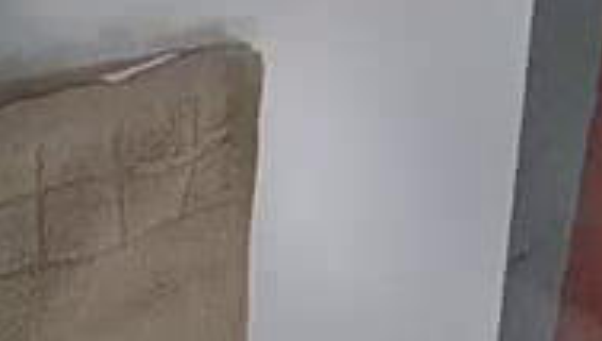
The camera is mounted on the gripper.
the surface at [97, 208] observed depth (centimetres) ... 26.2
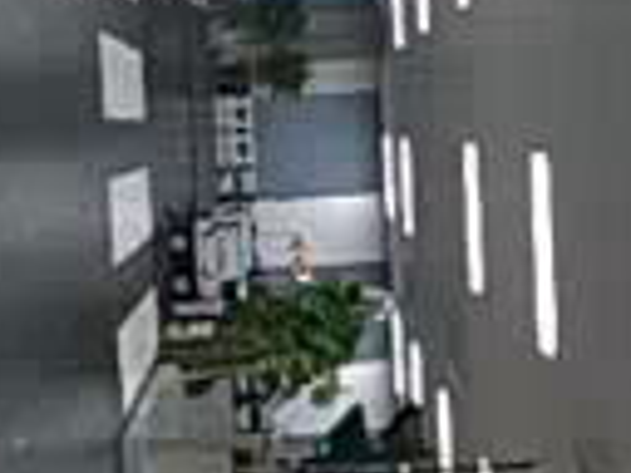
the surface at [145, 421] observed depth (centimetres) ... 721.4
